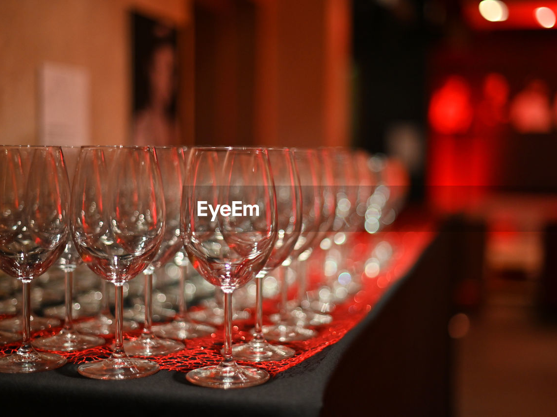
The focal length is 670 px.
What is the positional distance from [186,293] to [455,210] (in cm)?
468

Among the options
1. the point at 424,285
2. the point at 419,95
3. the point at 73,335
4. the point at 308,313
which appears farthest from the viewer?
the point at 419,95

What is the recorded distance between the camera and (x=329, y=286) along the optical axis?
54.5 inches

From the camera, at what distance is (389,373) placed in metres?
1.17

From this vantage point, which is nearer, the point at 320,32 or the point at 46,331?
the point at 46,331

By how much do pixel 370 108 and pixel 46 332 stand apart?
20.9 feet

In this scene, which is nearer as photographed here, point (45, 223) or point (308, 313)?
point (45, 223)

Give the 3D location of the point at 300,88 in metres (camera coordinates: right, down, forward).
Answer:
(0.18, -0.99, 5.52)

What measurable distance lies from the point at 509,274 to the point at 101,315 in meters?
5.50

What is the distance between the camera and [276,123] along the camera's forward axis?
5.55 metres

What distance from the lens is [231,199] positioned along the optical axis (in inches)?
30.1

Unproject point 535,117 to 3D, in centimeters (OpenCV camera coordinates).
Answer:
(272, -97, 711)

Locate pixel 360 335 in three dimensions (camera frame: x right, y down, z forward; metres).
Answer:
(0.11, 0.17, 0.92)

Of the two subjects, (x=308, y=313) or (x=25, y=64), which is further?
(x=25, y=64)

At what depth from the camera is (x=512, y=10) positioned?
6483mm

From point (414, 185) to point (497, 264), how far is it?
1.32 m

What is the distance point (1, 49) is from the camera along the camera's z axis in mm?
1957

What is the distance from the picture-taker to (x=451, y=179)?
7.43m

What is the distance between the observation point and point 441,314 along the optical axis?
244cm

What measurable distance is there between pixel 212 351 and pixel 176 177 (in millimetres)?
240

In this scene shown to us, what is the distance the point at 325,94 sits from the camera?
18.0 feet

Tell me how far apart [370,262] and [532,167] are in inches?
230

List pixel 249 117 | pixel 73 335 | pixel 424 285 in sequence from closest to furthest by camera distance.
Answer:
pixel 73 335 < pixel 424 285 < pixel 249 117
